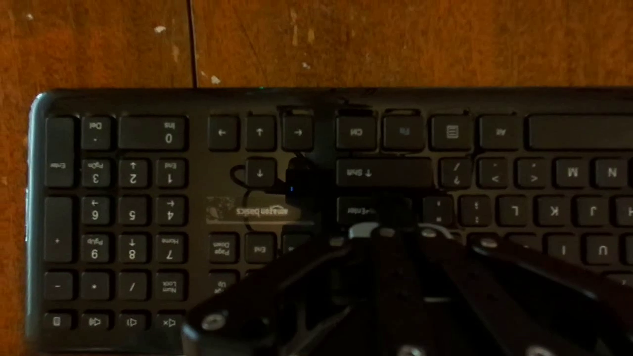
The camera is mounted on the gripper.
**How far is the shift key at <361, 172> from where the picture was taken?**
Approx. 181 mm.

**Estimate the shift key at <361, 172>'s real width, not how big it looks in the image.**
Approx. 14 mm.

**What's the as-the-crow-flies distance from the keyboard at <190, 181> to the shift key at <361, 172>?**
Approx. 87 mm.

**Longest visible extent of the shift key at <361, 172>?**
Approx. 48 mm.

